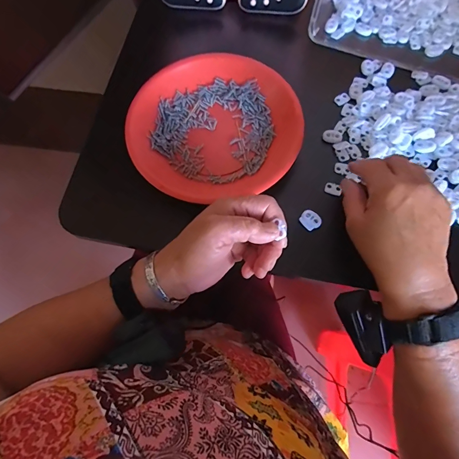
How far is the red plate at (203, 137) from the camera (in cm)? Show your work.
Endpoints: (124, 128), (303, 128)
Physical span ≈ 21.1 cm
Span in pixels = 303 - 124 = 179 px
Focal length ≈ 330 px
Distance = focal length · physical span / span in pixels = 330 · 21.1 / 179 = 38.9 cm
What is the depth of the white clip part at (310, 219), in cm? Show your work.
Endpoints: (302, 212), (318, 228)
Physical span ≈ 2.4 cm
Span in pixels = √((318 - 302)² + (228 - 212)²) = 23 px
Distance = focal length · physical span / span in pixels = 330 · 2.4 / 23 = 34.4 cm
